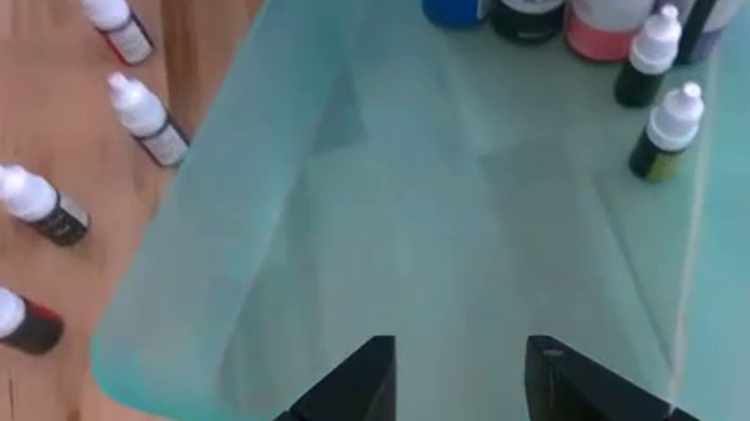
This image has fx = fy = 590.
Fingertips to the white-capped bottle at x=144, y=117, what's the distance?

192 mm

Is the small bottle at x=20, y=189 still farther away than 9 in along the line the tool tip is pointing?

No

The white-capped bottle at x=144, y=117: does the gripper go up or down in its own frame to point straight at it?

Up

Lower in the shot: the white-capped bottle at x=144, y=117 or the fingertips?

The fingertips

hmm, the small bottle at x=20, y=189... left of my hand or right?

Left

